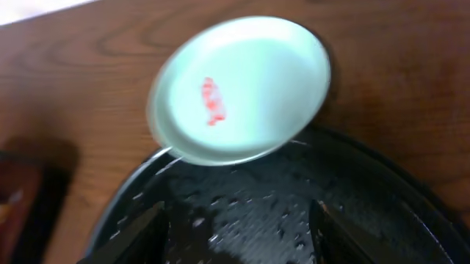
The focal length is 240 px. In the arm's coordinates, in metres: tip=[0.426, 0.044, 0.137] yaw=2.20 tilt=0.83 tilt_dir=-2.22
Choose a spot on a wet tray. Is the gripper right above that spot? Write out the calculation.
Wet tray: pixel (279, 213)
Where the gripper would land: (278, 219)
Error right in the image: about 0.001 m
Error up in the image: about 0.007 m
Image right, in the arm's axes = (cos(yaw), sin(yaw)) = (cos(2.20), sin(2.20)) = (-0.589, 0.808)
Image up, in the arm's axes = (-sin(yaw), cos(yaw)) = (-0.808, -0.589)
Move = error right * image right + error up * image up = 0.001 * (-0.589, 0.808) + 0.007 * (-0.808, -0.589) = (-0.006, -0.003) m
New position = tip + move = (0.426, 0.044) + (-0.006, -0.003) = (0.420, 0.041) m
Distance to move = sqrt((-0.006)^2 + (-0.003)^2) = 0.007 m
Lined up (within 0.02 m)? 0.007 < 0.02, so yes
